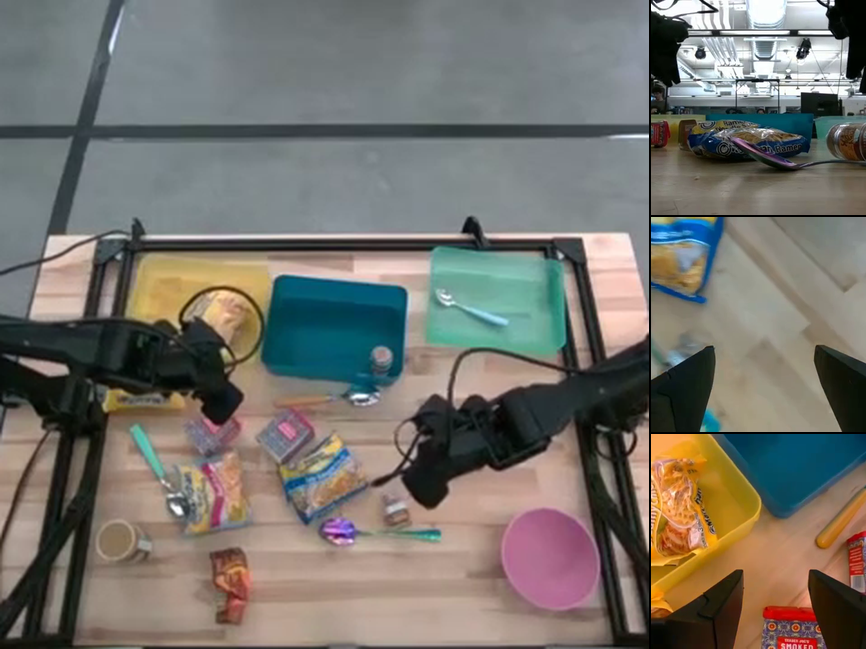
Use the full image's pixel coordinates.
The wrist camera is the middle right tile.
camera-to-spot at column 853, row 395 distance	8 cm
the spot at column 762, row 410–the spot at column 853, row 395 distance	15 cm
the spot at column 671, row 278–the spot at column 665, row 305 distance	4 cm
